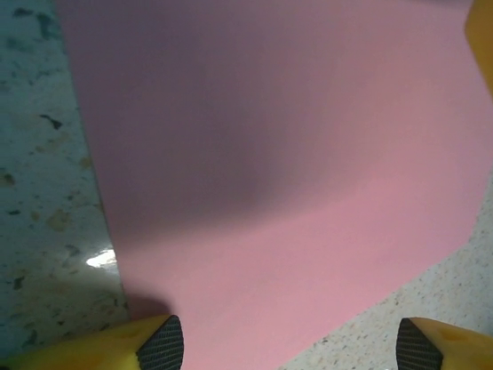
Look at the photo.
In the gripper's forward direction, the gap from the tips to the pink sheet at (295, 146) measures 0.028 m.
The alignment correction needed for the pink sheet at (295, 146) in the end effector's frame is 0.001 m to the right and 0.043 m up.
